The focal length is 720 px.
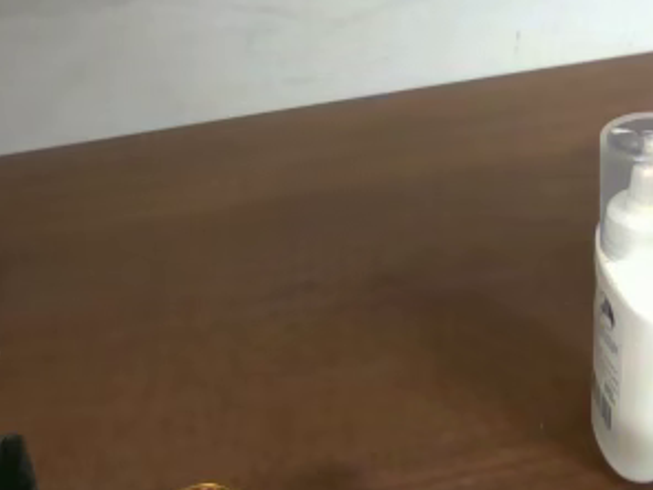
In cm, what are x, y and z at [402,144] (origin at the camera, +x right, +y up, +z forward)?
(5.8, 7.6, 53.6)

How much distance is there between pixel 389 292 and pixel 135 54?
340 mm

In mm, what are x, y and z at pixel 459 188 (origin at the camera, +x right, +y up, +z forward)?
(89, 38, 470)

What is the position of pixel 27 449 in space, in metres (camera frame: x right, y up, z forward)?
(-0.139, -0.095, 0.353)

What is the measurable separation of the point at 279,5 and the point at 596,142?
27.6cm

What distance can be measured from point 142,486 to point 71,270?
19.7 centimetres

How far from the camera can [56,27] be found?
59.4cm

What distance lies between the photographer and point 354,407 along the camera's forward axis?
0.333 meters

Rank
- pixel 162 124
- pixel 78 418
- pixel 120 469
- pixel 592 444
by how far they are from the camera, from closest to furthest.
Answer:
pixel 592 444 → pixel 120 469 → pixel 78 418 → pixel 162 124

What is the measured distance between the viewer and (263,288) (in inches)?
16.56

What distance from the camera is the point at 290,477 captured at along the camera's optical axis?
30.8cm

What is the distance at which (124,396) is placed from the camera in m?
0.369

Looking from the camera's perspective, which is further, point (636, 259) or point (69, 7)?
point (69, 7)

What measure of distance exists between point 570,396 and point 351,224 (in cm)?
19.1

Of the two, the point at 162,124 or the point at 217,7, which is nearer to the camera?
the point at 217,7

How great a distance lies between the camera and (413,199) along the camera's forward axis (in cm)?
47.0

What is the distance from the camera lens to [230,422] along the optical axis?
341mm

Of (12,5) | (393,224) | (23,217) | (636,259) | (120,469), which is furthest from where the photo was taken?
(12,5)

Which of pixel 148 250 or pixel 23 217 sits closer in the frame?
pixel 148 250

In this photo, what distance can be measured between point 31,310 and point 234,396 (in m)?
0.166

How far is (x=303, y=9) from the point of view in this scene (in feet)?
1.914

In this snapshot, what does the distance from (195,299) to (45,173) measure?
0.255 m

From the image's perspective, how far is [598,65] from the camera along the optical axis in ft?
1.953
